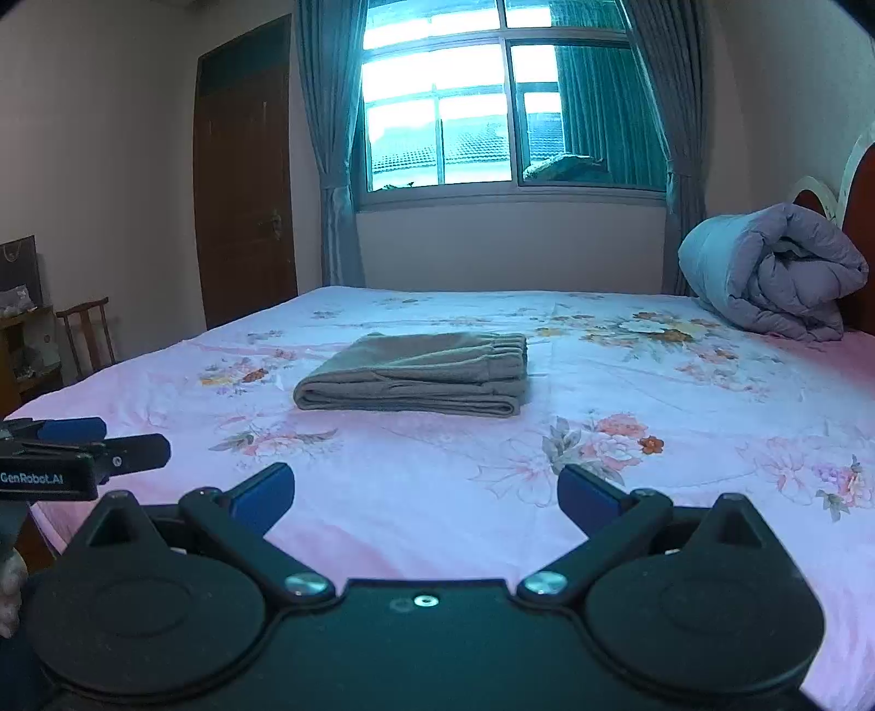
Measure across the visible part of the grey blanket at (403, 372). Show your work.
Actual span ≈ 29.5 cm
Endpoints: (315, 370), (526, 375)
Apparent span = √((526 - 315)² + (375 - 370)²) = 211 px
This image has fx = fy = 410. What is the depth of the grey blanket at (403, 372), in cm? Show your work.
Depth = focal length × actual span / apparent span = 410 × 29.5 / 211 = 57.3 cm
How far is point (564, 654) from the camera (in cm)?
4.3
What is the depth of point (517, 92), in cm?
170.8
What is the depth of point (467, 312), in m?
1.120
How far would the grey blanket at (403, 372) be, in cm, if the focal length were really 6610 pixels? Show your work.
Depth = focal length × actual span / apparent span = 6610 × 29.5 / 211 = 924.1 cm
